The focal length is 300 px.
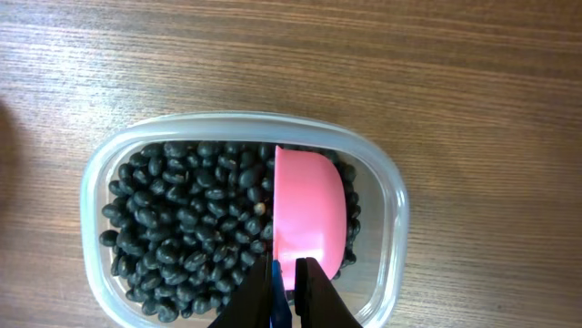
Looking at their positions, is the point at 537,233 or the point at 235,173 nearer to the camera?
the point at 235,173

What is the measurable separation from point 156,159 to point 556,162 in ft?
0.842

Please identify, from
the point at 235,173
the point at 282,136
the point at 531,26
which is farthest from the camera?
the point at 531,26

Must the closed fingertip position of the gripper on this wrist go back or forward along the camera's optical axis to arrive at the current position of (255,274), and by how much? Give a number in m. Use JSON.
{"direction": "back", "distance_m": 0.017}

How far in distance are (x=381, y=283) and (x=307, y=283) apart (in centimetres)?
9.1

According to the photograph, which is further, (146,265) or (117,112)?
(117,112)

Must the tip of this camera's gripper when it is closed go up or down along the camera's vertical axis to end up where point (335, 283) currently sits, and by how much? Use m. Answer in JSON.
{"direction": "down", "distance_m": 0.056}

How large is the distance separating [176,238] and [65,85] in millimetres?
148

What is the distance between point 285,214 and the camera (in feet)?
0.432

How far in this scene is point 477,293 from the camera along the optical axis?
220 mm

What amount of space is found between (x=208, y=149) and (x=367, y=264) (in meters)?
0.147

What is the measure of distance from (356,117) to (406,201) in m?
0.080

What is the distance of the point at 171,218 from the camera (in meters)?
0.149

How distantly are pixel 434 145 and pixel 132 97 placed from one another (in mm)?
213

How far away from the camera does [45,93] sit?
0.684 feet

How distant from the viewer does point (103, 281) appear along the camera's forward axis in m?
0.151

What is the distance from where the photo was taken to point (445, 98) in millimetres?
197

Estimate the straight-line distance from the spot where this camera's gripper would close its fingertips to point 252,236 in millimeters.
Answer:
64

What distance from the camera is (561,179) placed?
0.203m

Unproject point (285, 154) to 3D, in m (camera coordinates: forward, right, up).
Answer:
(0.144, -0.001, 0.004)

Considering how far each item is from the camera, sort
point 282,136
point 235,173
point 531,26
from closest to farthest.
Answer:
point 282,136 < point 235,173 < point 531,26

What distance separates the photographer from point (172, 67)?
202 millimetres

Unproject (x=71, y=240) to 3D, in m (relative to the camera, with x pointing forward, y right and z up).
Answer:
(0.227, -0.169, -0.060)

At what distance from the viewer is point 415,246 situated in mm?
216

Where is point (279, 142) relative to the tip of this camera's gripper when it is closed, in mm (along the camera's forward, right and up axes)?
(44, -4, 45)

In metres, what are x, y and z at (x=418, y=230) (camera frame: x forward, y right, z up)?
(0.214, 0.095, -0.049)
